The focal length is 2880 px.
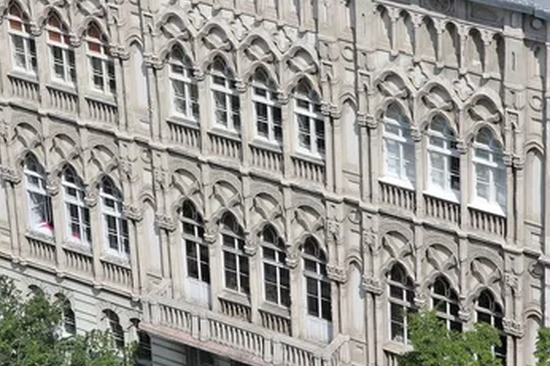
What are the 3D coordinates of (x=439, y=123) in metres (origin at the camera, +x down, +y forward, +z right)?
(-1.64, 79.26, 4.53)

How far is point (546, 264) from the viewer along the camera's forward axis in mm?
78598

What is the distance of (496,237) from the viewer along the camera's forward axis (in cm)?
7940

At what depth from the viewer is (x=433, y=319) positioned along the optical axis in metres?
76.5

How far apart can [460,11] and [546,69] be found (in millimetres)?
2844

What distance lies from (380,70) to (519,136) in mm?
4511

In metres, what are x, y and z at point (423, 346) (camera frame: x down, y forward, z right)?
(4.28, 75.65, 3.91)

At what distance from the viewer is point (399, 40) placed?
78.8 metres

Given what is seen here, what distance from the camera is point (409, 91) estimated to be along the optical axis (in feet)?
259

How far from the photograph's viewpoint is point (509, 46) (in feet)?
250

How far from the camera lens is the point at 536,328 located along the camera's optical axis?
262 feet

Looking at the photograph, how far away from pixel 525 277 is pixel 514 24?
7.58 m

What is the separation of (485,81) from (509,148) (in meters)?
1.93

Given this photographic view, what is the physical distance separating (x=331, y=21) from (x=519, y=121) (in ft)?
20.6

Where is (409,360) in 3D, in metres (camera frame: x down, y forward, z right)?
(4.71, 76.53, 3.57)

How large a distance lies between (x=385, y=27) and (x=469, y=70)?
2.85 meters

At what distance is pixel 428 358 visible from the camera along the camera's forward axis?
7547 centimetres

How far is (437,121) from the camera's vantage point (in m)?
79.3
